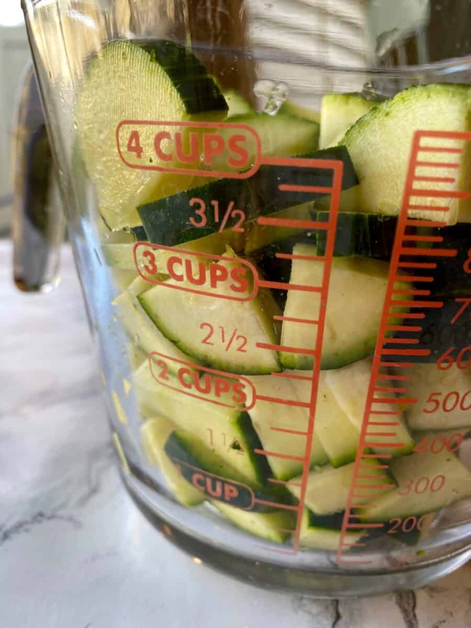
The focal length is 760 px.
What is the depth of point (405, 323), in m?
0.161
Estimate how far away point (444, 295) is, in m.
0.160
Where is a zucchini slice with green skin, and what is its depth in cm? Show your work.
Pixel: (237, 201)
Edge pixels: (145, 229), (352, 167)
Size in the image = sqrt((352 - 145)^2 + (229 - 167)^2) = 216 px
Actual size: about 4.5 cm
Depth = focal length * actual size / size in the image = 760 * 4.5 / 216 = 15.8 cm
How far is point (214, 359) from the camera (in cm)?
17.2
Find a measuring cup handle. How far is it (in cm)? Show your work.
Pixel: (34, 197)
Edge pixels: (29, 66), (38, 291)
Size in the image = sqrt((38 - 29)^2 + (291 - 66)^2) = 225 px
Actual size: about 8.6 cm
Depth = focal length * actual size / size in the image = 760 * 8.6 / 225 = 29.0 cm
